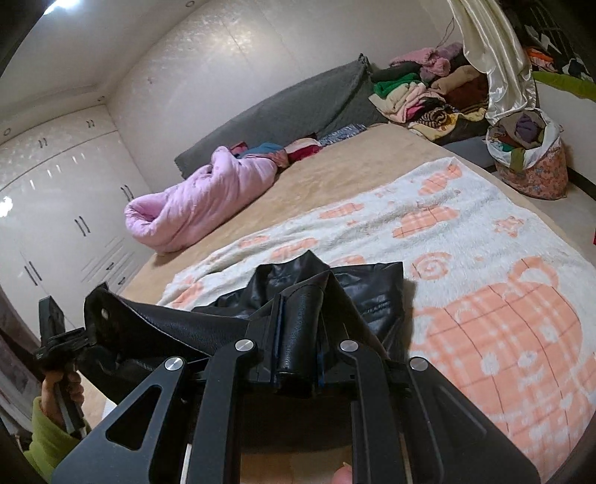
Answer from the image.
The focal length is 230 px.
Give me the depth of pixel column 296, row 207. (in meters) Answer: 0.820 m
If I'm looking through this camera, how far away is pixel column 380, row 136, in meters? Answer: 1.180 m
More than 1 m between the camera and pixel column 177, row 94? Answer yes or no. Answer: yes
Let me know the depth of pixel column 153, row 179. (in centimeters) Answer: 244.0 cm
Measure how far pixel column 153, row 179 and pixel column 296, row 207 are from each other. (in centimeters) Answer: 255.4 cm
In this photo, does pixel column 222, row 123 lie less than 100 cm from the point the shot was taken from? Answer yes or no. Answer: no
